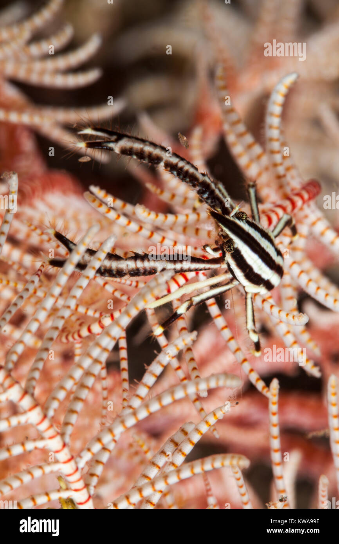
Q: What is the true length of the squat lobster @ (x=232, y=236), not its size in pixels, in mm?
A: 27 mm
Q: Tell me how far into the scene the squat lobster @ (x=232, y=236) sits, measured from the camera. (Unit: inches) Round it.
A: 2 in
